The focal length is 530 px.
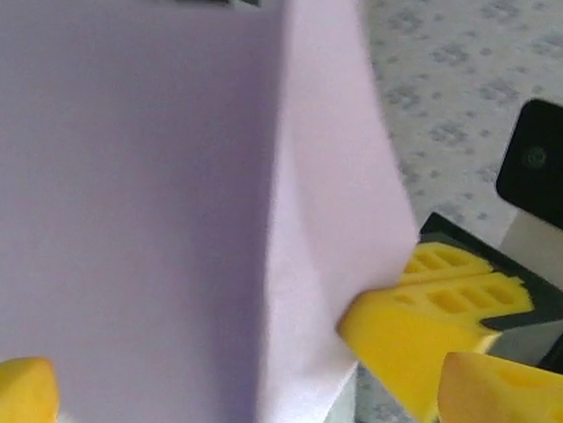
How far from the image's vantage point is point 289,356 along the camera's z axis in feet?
0.472

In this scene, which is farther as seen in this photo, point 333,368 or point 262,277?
point 333,368

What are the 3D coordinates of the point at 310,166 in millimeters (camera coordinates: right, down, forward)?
(6, -10, 118)

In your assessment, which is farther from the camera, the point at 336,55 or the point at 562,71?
the point at 562,71

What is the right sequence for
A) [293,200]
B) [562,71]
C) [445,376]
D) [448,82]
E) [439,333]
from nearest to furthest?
[445,376] < [293,200] < [439,333] < [562,71] < [448,82]

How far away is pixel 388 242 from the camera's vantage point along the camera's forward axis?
0.147m

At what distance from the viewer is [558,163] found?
0.630 feet

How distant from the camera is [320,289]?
140 millimetres

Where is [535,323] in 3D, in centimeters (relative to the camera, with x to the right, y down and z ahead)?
(7.3, 3.2, 15.9)

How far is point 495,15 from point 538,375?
0.757 m

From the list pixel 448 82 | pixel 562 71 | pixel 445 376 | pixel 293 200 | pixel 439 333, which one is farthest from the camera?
pixel 448 82

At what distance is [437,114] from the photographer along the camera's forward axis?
75.6 cm

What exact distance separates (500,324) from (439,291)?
0.019 meters

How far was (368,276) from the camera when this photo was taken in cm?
15.0

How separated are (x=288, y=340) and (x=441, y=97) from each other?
26.86 inches

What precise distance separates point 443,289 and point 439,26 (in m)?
0.685

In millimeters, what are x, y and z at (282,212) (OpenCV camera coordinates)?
(0, 0, 120)

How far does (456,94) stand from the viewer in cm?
74.7

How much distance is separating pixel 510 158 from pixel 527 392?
0.481 ft

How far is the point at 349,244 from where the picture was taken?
138 millimetres

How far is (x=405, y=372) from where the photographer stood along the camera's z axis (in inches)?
5.91

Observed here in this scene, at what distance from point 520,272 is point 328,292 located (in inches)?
3.40
